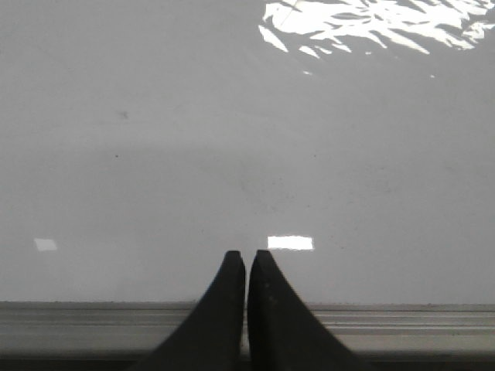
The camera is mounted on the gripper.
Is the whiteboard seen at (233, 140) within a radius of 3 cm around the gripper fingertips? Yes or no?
No.
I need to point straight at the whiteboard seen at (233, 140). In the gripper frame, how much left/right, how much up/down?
Left 0.5 cm, up 2.9 cm.
